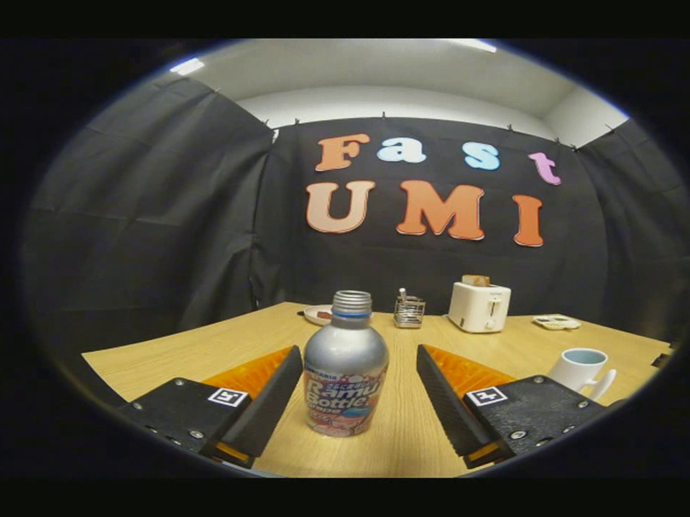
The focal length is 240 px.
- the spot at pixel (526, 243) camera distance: 80.3 cm.
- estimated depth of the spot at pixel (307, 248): 110.0 cm.
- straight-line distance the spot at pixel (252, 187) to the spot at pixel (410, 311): 101.4 cm.
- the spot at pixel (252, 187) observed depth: 112.0 cm.
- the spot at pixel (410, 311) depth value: 69.7 cm.
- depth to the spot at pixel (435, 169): 94.1 cm.
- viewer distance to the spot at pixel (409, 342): 56.1 cm.
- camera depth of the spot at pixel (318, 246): 108.5 cm.
